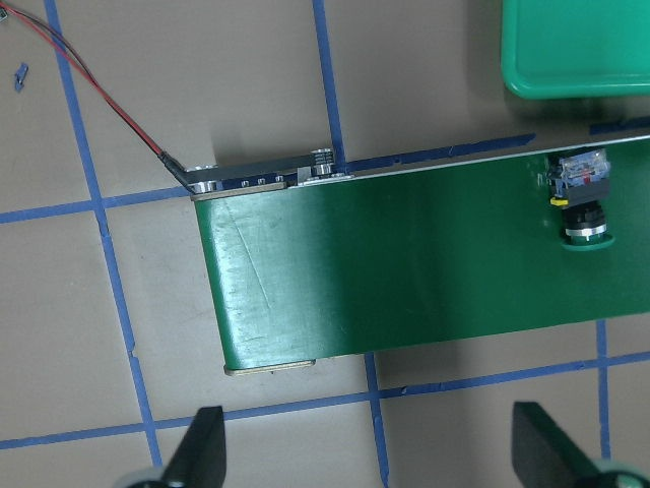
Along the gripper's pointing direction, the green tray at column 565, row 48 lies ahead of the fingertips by 30 cm.
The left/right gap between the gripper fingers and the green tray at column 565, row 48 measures 20 cm right.
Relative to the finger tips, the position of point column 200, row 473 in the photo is lower.
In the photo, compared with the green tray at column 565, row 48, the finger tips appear lower.
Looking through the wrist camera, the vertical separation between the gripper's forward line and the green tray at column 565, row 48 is 21 cm up.
